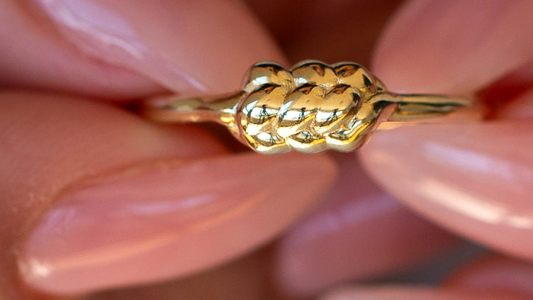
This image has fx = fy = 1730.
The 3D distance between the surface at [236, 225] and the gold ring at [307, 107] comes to eleven millimetres.
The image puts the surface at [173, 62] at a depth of one hundred two millimetres.
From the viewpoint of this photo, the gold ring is ninety-six millimetres away.
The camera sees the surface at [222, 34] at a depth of one hundred three millimetres.
